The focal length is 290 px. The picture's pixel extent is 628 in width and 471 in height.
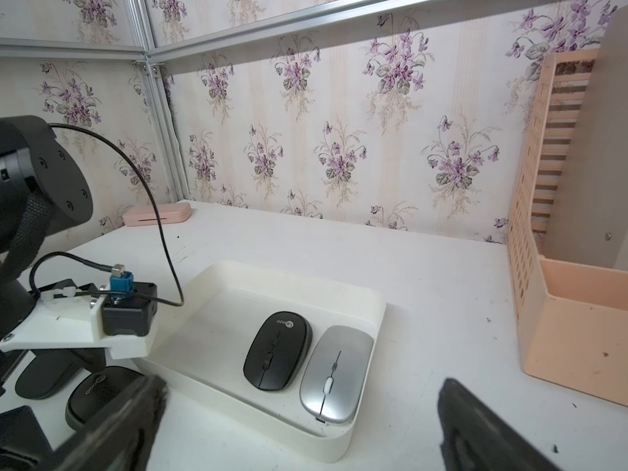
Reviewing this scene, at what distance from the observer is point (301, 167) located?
0.69 m

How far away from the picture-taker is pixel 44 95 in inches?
22.26

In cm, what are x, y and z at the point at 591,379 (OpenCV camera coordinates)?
(24.1, 11.8, 27.6)

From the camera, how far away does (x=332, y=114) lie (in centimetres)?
61.0

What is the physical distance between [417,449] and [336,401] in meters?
0.07

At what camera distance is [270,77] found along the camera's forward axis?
0.64 metres

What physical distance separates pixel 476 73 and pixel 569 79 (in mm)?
118

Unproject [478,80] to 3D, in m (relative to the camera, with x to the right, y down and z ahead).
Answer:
(0.266, -0.238, 0.492)

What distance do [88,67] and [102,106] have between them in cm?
8.0

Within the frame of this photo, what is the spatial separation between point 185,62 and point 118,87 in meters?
0.18

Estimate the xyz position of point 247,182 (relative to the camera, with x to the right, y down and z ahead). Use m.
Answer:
(-0.184, -0.137, 0.771)

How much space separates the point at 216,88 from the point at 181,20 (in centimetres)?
16.9

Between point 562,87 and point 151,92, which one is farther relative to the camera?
point 151,92

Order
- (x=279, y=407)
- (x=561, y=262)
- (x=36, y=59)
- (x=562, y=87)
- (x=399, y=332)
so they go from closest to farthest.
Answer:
(x=279, y=407)
(x=561, y=262)
(x=399, y=332)
(x=562, y=87)
(x=36, y=59)

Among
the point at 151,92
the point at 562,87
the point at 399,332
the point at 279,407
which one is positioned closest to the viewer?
the point at 279,407

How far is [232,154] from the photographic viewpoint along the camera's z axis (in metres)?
0.76

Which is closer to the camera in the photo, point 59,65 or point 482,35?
point 482,35

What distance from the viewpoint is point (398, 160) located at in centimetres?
59.0

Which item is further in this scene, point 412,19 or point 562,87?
point 412,19

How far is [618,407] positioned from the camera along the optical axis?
0.28 m

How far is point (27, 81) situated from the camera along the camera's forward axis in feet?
1.76

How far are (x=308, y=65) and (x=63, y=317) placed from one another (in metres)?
0.58

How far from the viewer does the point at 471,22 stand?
18.42 inches
